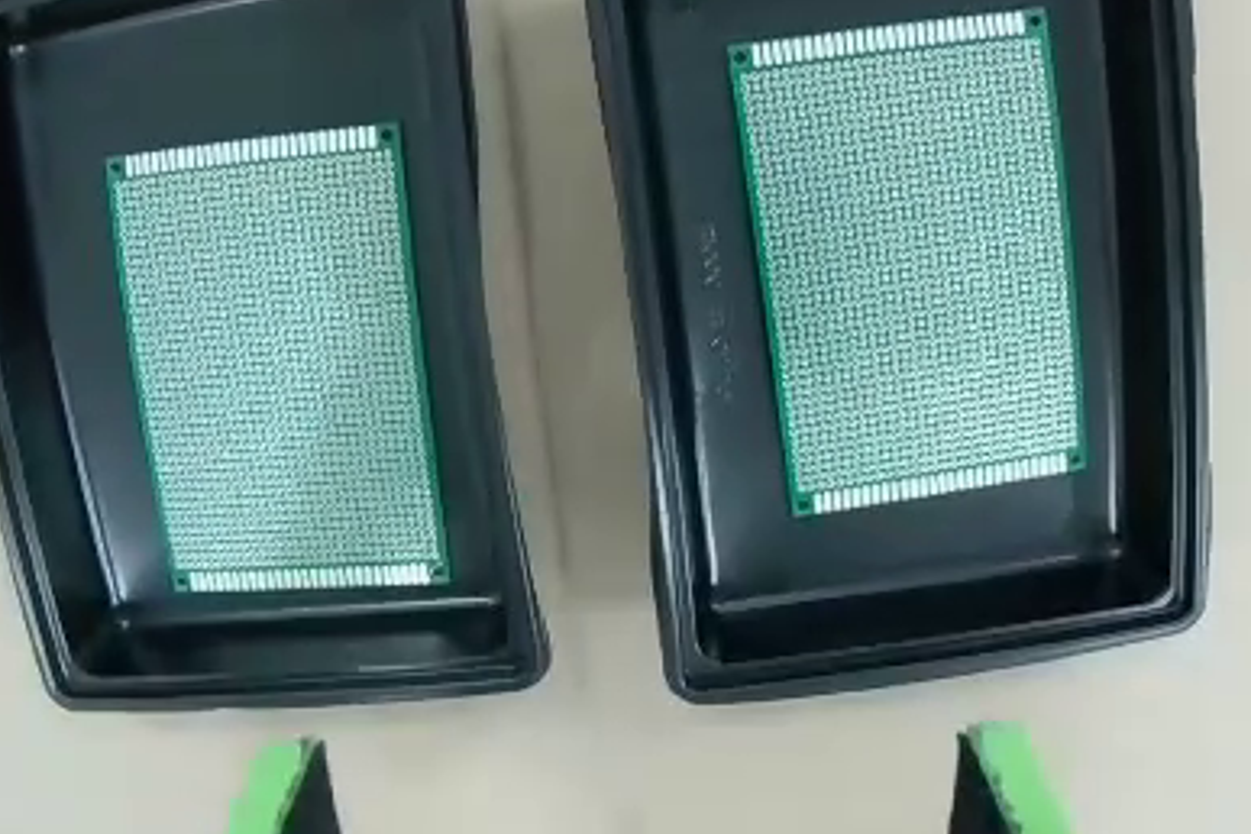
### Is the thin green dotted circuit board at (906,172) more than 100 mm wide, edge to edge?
no

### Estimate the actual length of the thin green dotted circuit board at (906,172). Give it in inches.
Estimated 4.7 in.

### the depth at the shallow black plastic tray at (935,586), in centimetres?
It's 30.0 cm away.

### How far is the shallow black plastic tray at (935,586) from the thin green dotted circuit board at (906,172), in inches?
Looks like 4.3 in.

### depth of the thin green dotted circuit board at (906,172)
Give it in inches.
10.9 in from the camera.

